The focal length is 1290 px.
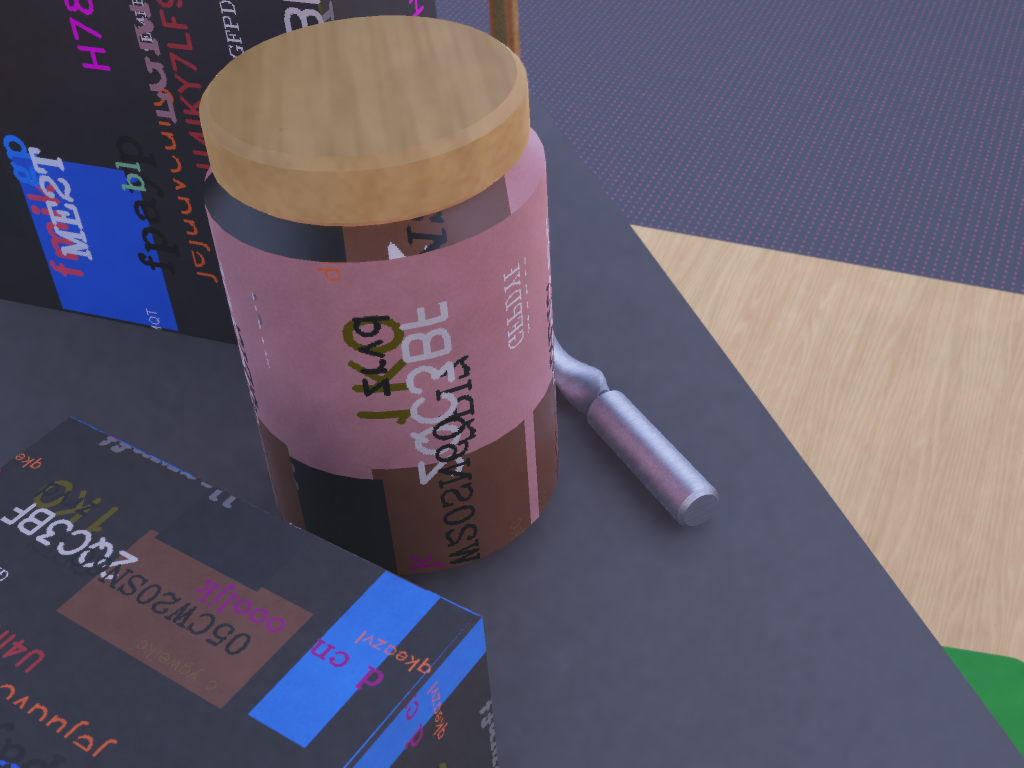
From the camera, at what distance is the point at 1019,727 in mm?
606

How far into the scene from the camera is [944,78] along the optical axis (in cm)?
241.7

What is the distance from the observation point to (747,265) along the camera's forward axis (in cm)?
91.4

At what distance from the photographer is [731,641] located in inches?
11.28

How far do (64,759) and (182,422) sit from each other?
166 mm

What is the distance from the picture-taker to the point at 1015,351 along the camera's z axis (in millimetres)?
823

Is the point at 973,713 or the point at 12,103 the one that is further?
the point at 12,103

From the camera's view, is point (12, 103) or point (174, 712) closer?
point (174, 712)

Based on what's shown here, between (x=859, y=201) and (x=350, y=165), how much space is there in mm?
1975

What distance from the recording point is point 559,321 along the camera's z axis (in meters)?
0.382

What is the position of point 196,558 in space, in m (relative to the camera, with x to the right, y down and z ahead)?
(-0.056, 0.031, 0.230)

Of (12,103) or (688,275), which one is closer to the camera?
(12,103)

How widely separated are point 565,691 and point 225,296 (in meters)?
0.160

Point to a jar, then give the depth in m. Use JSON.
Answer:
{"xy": [389, 283], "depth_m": 0.248}

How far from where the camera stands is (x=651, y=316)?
1.252 feet

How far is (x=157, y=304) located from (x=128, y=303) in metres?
0.011

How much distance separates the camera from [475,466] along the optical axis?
0.932ft

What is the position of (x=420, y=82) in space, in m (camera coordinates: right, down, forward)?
(-0.018, -0.060, 0.257)
